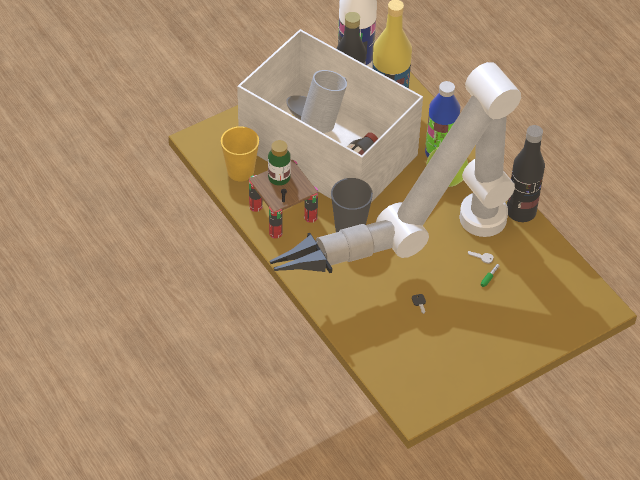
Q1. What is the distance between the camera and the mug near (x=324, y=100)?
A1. 340cm

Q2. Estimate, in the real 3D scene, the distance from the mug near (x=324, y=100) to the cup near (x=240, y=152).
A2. 22cm

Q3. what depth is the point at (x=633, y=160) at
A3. 464cm

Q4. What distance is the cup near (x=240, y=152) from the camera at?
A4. 351cm

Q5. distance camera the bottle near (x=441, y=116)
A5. 343cm

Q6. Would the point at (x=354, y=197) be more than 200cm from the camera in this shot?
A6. Yep

